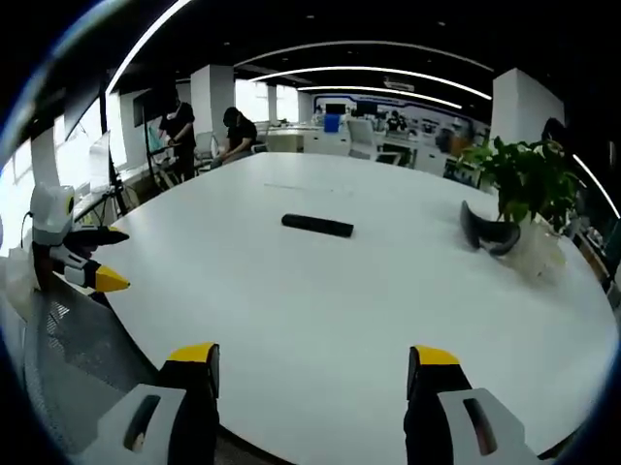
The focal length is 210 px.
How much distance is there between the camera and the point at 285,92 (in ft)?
14.029

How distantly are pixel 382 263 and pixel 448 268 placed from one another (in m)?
0.133

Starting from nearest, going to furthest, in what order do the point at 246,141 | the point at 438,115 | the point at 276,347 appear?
1. the point at 276,347
2. the point at 246,141
3. the point at 438,115

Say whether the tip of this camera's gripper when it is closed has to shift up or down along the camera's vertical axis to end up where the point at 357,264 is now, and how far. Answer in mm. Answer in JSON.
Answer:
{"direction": "up", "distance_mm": 29}

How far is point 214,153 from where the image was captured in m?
2.208

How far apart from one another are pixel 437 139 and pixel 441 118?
2621 mm

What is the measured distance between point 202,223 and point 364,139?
5.795 ft

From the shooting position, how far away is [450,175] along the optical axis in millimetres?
2119

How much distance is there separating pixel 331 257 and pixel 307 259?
41 millimetres

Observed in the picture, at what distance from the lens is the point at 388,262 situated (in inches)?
13.00

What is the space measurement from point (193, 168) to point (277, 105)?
361.0 cm

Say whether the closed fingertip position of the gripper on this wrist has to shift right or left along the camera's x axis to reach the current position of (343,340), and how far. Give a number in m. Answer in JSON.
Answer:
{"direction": "right", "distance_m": 0.025}

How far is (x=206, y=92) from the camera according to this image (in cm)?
224.8

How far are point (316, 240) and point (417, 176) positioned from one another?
717mm

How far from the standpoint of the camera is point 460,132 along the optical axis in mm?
3328

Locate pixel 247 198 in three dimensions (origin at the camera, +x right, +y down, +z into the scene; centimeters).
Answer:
(-18.4, -14.7, 56.1)

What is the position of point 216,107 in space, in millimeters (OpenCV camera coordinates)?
(-1688, -2536, 2720)

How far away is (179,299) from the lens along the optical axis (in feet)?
0.845

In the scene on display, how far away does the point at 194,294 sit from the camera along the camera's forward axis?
26.9cm

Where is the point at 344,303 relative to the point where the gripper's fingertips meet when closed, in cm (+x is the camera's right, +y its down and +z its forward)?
(3.3, 1.8, 13.5)

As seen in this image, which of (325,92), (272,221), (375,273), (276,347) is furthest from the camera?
(325,92)

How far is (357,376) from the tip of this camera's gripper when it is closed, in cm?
10.2

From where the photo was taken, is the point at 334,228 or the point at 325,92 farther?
the point at 325,92

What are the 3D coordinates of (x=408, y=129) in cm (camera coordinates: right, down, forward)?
(232.1, -284.8, 386.7)

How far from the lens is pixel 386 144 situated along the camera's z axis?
2118 millimetres

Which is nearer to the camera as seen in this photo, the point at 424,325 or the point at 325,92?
the point at 424,325

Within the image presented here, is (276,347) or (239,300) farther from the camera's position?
(239,300)
